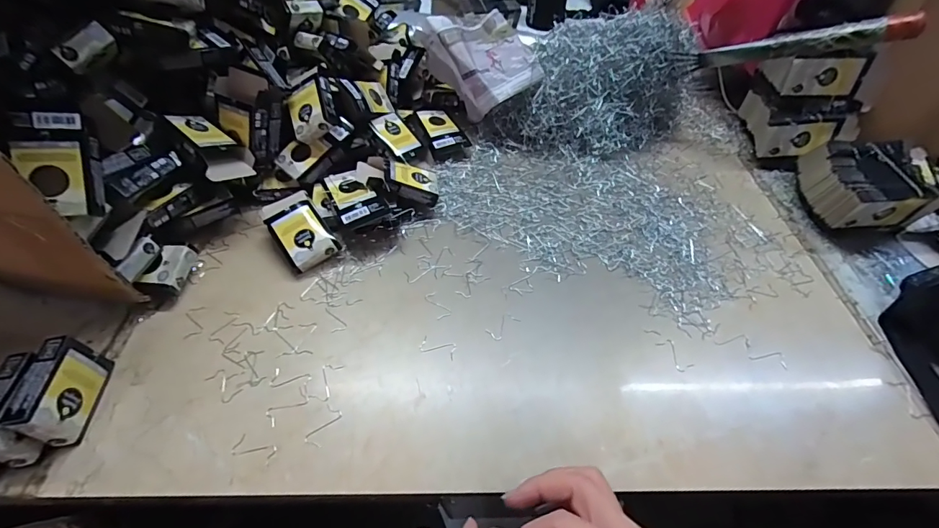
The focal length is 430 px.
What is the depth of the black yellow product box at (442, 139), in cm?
63.1
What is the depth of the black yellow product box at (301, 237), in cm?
49.0
